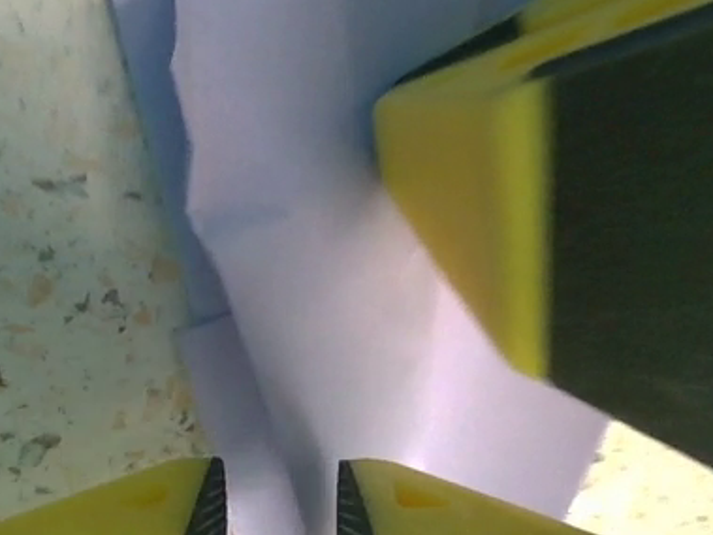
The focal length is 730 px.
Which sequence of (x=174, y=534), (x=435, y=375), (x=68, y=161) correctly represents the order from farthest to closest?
1. (x=435, y=375)
2. (x=68, y=161)
3. (x=174, y=534)

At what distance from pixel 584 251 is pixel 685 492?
10.6 cm

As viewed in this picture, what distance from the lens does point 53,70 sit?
88mm

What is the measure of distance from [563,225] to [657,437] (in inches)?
1.03

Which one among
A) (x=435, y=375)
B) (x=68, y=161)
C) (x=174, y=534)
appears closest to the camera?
(x=174, y=534)

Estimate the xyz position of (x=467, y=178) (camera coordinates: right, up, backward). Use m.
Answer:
(0.012, 0.010, -0.084)

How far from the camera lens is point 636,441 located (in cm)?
15.1

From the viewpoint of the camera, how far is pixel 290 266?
10.9 cm

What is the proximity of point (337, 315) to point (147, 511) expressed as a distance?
0.048 meters

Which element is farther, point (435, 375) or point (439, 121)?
point (435, 375)

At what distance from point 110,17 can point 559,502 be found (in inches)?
4.56

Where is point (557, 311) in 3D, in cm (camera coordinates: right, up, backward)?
(2.1, -0.5, -8.1)

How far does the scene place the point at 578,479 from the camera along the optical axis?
0.145 m

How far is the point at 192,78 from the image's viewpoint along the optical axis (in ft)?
0.316

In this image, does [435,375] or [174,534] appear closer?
[174,534]

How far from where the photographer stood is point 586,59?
68 millimetres

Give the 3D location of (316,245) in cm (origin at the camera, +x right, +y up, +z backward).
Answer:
(-0.6, 0.3, -11.0)

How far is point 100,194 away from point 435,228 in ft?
0.145

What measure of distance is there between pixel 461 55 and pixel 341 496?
6.1 centimetres

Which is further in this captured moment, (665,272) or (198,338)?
(198,338)

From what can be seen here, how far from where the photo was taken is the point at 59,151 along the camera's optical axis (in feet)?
0.295

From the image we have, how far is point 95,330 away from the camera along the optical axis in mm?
96

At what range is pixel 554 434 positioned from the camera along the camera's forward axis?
0.460 feet
